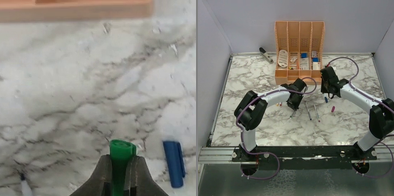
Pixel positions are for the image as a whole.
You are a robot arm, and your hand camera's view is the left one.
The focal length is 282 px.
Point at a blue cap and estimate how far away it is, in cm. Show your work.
Pixel: (173, 163)
Edges: (170, 140), (180, 187)
Size in pixels = √((180 − 170)² + (187 − 140)²) = 48 px
Physical size ≈ 4.1 cm
Distance = focal length × physical size ÷ size in pixels = 282 × 4.1 ÷ 48 = 24.1 cm
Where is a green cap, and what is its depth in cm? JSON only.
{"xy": [119, 150], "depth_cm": 14.0}
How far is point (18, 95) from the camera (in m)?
0.249
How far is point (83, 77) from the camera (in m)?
0.242
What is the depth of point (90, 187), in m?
0.098
